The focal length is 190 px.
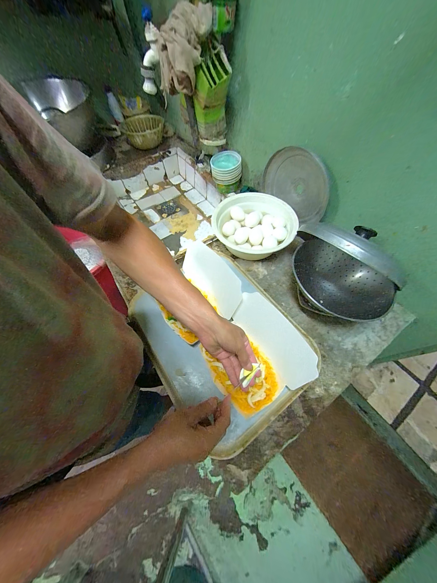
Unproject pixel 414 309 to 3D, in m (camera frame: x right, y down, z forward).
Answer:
(0.518, 0.048, 0.499)

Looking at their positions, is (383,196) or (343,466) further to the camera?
(343,466)

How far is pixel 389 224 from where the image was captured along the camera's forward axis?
1.450 ft

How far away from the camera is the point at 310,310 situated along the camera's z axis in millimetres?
505

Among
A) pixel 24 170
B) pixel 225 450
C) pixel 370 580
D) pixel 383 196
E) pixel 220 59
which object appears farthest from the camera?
pixel 370 580

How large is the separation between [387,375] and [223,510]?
3.483 feet

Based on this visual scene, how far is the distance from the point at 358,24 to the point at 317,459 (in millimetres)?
1446

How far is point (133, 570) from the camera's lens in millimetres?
781

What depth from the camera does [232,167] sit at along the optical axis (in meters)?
0.704

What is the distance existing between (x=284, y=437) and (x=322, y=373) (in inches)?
6.41

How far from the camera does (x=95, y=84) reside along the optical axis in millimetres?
860

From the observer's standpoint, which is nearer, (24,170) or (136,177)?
(24,170)

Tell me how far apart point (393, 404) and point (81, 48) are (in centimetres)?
215.0

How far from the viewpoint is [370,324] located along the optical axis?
48.9 cm

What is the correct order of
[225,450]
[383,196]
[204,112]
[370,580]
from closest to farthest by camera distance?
[225,450], [383,196], [204,112], [370,580]

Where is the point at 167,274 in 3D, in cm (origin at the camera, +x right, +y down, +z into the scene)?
(-8.6, -2.9, 31.8)

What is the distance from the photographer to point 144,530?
2.758 feet

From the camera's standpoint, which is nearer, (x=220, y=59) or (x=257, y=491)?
(x=220, y=59)

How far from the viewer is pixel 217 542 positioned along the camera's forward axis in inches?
32.21

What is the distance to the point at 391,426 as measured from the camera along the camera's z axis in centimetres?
94.0

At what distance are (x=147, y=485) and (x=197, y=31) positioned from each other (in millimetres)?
1654

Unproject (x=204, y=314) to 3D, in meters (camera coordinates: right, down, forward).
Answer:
(-0.023, 0.040, 0.322)

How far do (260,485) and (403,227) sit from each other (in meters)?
1.218
